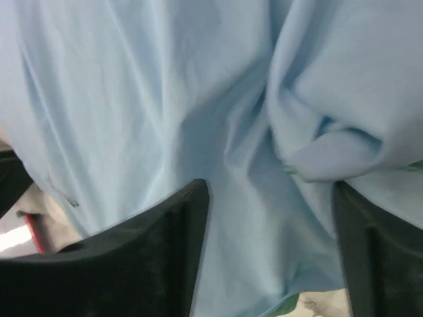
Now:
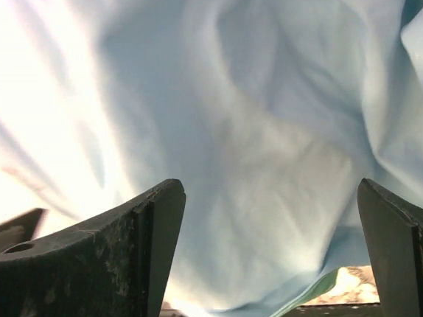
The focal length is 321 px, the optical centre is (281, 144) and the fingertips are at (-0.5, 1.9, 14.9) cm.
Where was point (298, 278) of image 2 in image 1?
[267, 299]
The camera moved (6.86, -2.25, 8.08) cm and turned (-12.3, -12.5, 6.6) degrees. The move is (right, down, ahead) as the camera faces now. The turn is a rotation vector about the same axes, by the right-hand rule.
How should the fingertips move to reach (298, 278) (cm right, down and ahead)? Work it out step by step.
Match in image 1: (267, 299)
Lens distortion: small
Without the rotation = (267, 299) rotated by (12.3, 12.5, -6.6) degrees = (349, 220)
Parallax in y = 220 − 278 = -58 px
Pixels from centre = 220 − 144 = 76 px
Depth = (focal length × move down − pixels from centre × move ahead) / parallax = (321 × (-2.25) − 76 × 8.08) / (-58) = (-722.25 − 614.08) / (-58) = -1336.33 / (-58) = 23.0 cm
Right of the camera = (x − centre x) × depth / focal length = (298 − 281) × 23.0 / 321 = 1.2 cm
Down from the camera = (y − centre y) × depth / focal length = (278 − 144) × 23.0 / 321 = 9.6 cm
From the fingertips = (right, down, depth) − fingertips = (1.2, 9.6, 23.0) − (-0.5, 1.9, 14.9) = (1.7, 7.7, 8.1) cm
Would closing now pinch that exact spot? no
